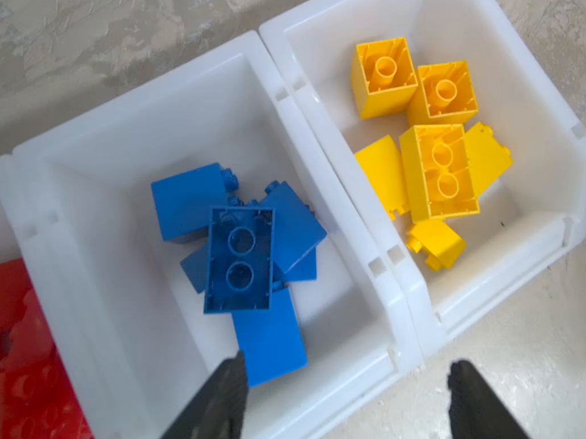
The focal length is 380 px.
Checking alignment with the yellow lego @ <434, 151>: does the arm go left or right?
right
How far laterally do the gripper fingers have to travel to be aligned with the small blue brick @ <268, 330>, in cm?
left: 4.2
How much does the wrist need to advance for the fingertips to be even with the yellow lego @ <434, 151>, in cm? Leave out the unit.
13.7
20 centimetres forward along the gripper axis — would that still leave it short of the small blue brick @ <268, 330>? Yes or no?
no
